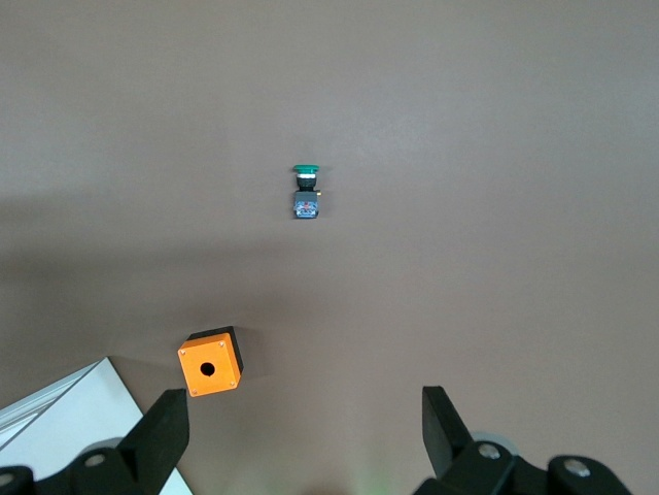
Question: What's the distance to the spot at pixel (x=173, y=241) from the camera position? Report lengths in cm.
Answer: About 61.7 cm from the camera.

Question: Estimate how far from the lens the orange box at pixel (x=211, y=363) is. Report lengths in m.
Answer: I'd estimate 0.590 m.

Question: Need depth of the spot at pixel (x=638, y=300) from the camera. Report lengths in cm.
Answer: Its depth is about 66.4 cm.

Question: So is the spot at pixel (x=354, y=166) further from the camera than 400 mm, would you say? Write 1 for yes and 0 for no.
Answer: 1

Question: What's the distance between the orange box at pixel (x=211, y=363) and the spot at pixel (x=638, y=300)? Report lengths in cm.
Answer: It comes to 70.4 cm.

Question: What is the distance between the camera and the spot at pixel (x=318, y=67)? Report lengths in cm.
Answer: 57.9 cm.

